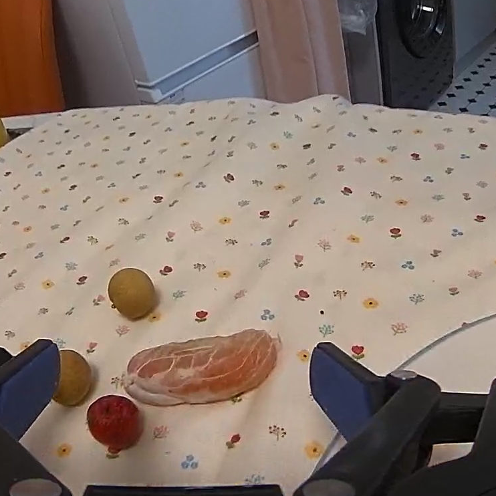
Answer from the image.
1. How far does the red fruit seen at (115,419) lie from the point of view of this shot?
Approximately 20.5 centimetres.
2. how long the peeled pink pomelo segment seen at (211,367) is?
Approximately 7.1 centimetres.
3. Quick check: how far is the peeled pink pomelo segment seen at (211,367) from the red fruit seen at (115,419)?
Approximately 4.8 centimetres.
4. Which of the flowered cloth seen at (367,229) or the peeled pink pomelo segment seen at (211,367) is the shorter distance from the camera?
The peeled pink pomelo segment.
